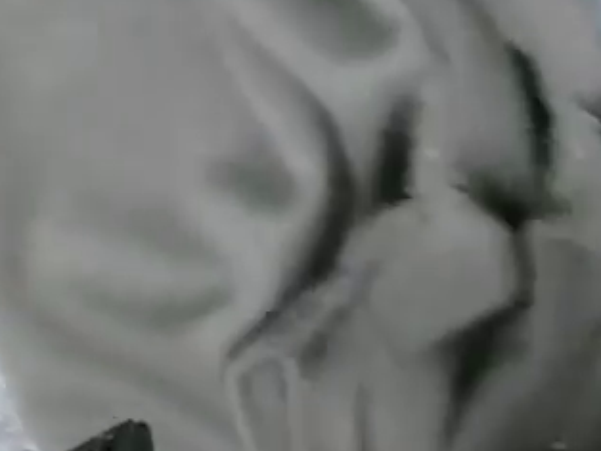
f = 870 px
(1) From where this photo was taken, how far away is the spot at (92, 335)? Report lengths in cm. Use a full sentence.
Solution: From the lens, the spot at (92, 335) is about 19.7 cm away.
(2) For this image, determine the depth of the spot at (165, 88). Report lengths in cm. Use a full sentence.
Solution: In camera coordinates, the spot at (165, 88) has a depth of 17.9 cm.
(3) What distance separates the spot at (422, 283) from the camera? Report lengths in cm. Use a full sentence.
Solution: As far as I can tell, the spot at (422, 283) is 18.3 cm from the camera.
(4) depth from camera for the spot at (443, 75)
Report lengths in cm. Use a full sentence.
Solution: From the lens, the spot at (443, 75) is about 18.0 cm away.
